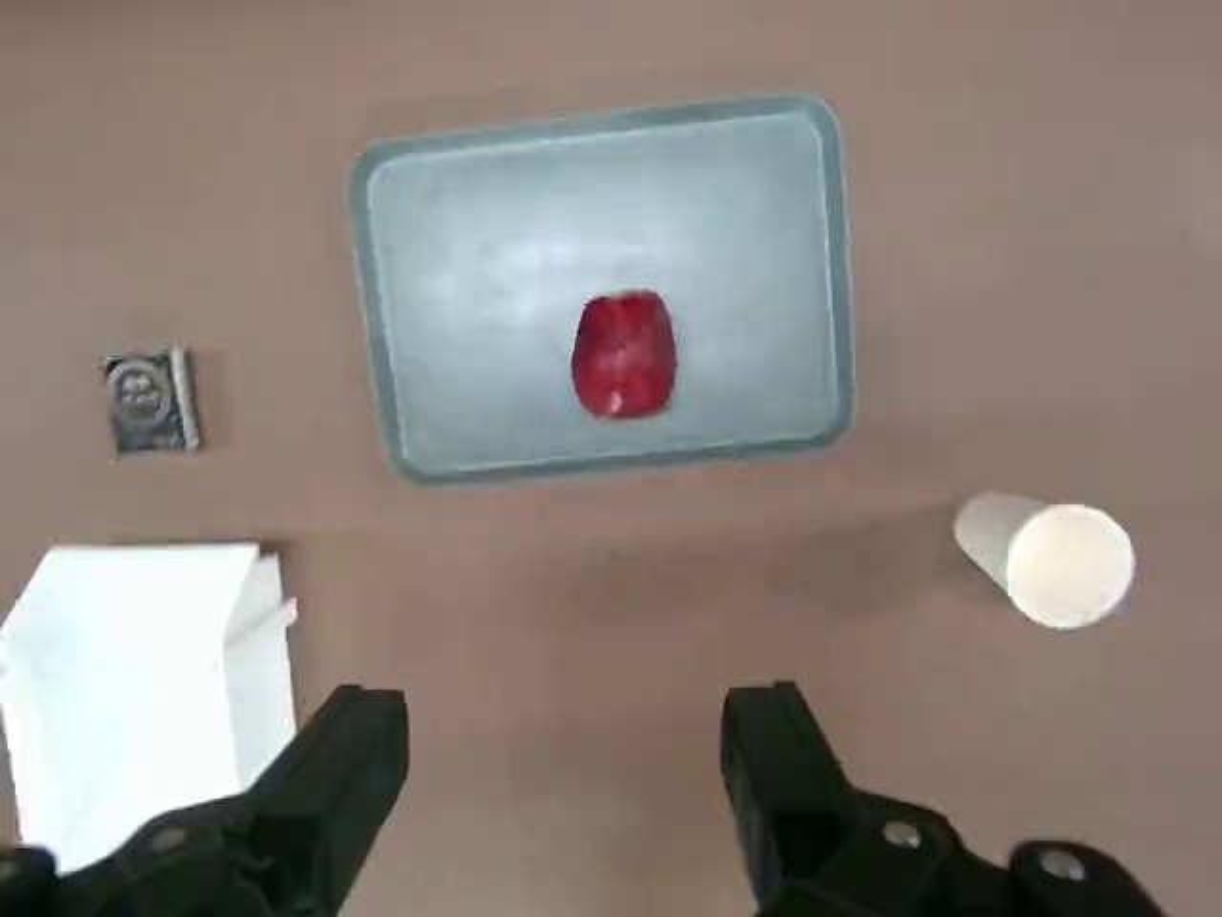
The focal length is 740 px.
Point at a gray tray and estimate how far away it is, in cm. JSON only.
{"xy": [707, 205], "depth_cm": 52.3}
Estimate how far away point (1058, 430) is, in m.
0.543
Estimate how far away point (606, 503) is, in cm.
56.1
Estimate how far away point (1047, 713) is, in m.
0.578
